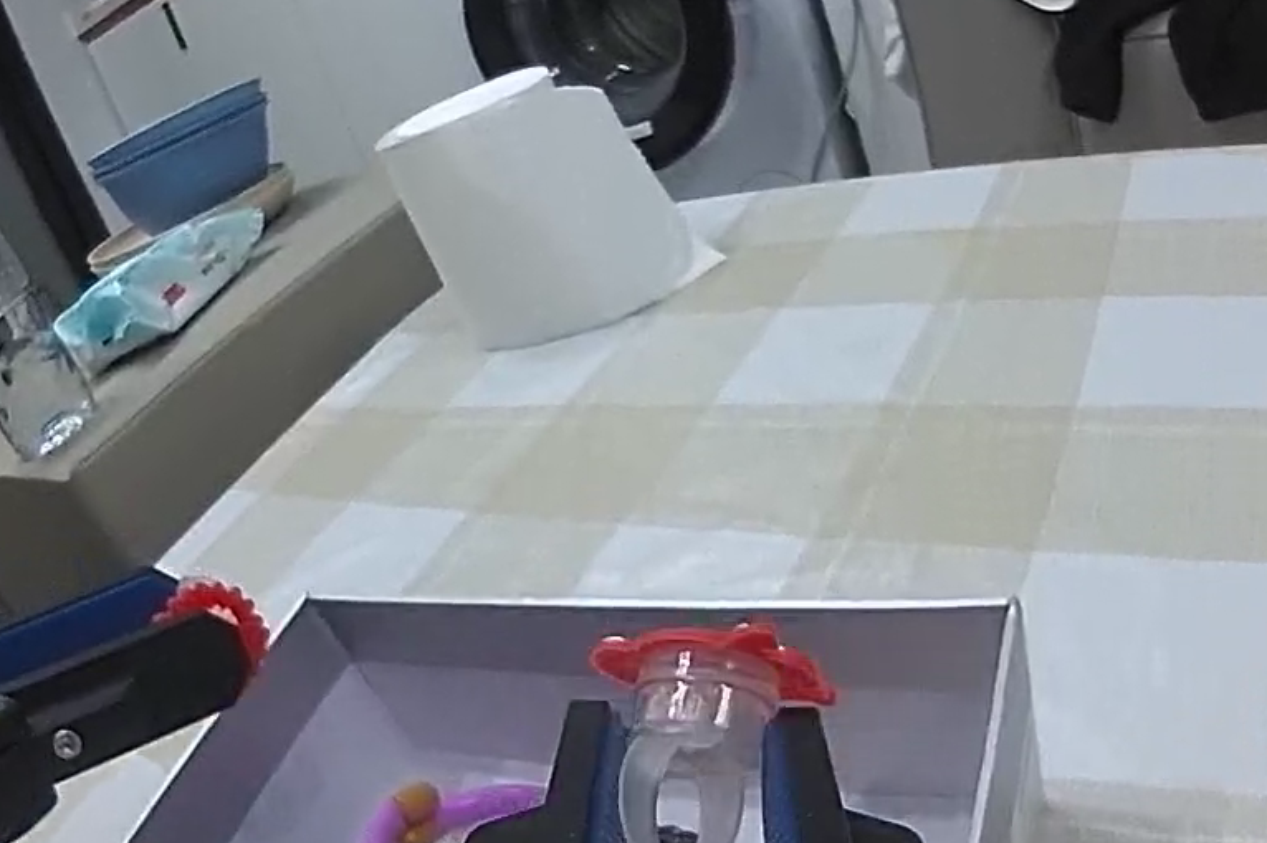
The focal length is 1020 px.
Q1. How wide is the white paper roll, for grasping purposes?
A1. 11.9 cm

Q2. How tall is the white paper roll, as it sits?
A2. 11.4 cm

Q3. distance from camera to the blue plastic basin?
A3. 69.4 cm

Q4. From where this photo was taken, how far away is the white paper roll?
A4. 46.8 cm

